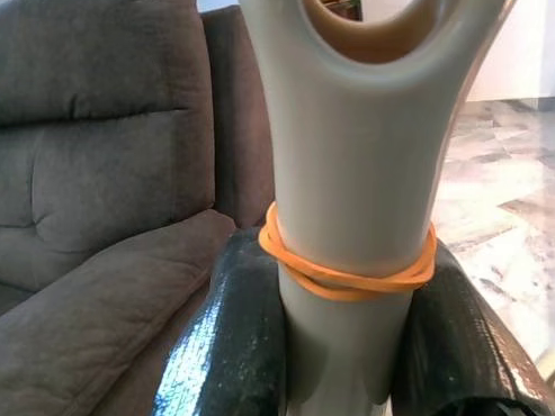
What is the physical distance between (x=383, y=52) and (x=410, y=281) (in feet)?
0.12

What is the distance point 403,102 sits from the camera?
6.8cm

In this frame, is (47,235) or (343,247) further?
(47,235)

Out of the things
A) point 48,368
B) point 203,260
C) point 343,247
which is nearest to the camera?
point 343,247

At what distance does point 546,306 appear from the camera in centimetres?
115.6

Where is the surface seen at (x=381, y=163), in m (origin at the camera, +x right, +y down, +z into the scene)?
(0.016, -0.007, 0.071)

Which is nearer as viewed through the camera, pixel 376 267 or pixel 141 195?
pixel 376 267

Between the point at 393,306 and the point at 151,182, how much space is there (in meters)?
0.77

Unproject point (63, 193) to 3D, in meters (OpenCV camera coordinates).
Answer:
(-0.382, -0.025, 0.842)

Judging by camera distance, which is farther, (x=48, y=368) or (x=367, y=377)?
(x=48, y=368)

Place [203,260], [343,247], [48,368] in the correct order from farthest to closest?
1. [203,260]
2. [48,368]
3. [343,247]

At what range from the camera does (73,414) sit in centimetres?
50.7

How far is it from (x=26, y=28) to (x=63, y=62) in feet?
0.31

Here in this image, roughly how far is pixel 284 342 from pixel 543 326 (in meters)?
1.26

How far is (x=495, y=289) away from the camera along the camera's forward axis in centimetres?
125.4

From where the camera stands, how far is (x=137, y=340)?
0.60 meters

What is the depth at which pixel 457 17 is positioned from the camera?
0.222 ft

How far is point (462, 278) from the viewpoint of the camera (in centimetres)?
8.0

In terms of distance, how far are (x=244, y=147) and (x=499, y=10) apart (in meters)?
0.82

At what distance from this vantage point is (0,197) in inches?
36.40

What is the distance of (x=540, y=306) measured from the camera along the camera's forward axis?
45.70 inches

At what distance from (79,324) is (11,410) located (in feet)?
0.40

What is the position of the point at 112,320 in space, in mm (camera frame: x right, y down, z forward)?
(-211, 145, 593)
